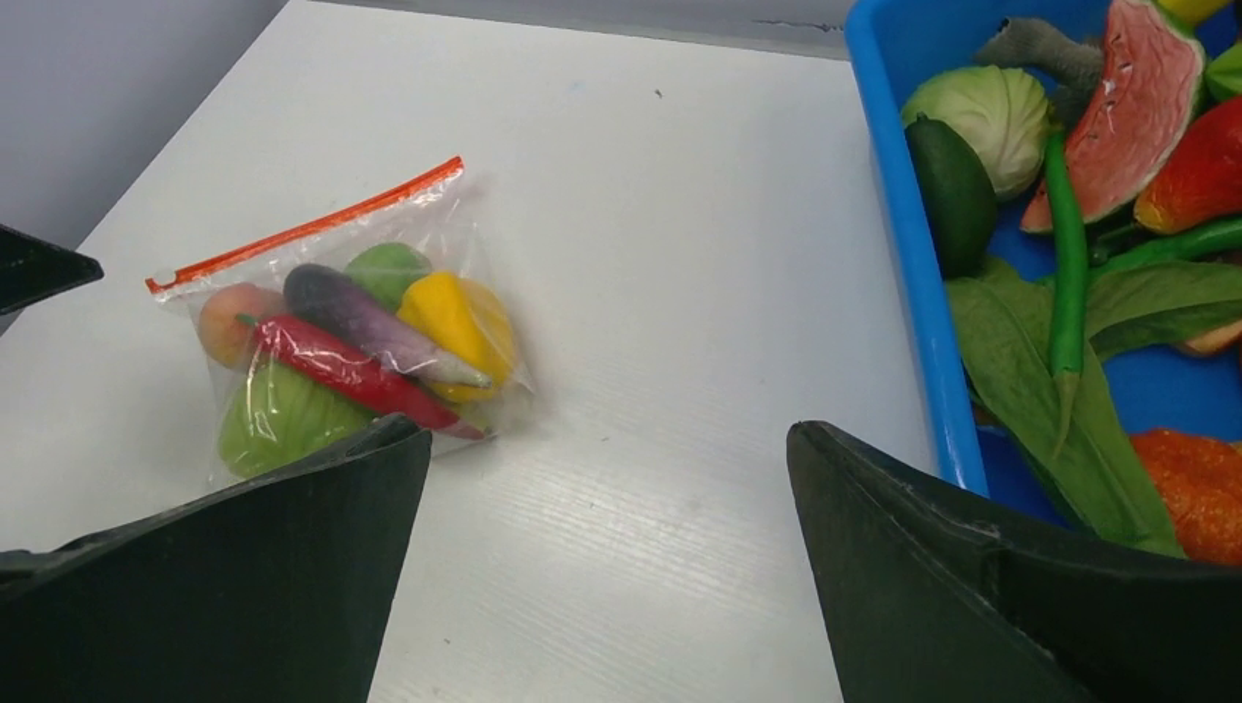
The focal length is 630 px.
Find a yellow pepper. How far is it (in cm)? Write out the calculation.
Position in the image: (450, 308)
Opposite edges: (434, 273), (487, 397)
Apparent span = sqrt((487 - 434)**2 + (397 - 273)**2) = 135 px
Real span ~ 9.7 cm
Distance from the camera = focal length * real span / apparent span = 630 * 9.7 / 135 = 45.3 cm
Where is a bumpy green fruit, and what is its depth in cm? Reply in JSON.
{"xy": [390, 264], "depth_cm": 46.5}
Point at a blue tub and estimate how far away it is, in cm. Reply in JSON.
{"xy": [911, 37], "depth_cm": 42.2}
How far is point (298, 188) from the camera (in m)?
0.624
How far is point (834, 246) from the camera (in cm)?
47.5
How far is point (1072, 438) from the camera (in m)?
0.306
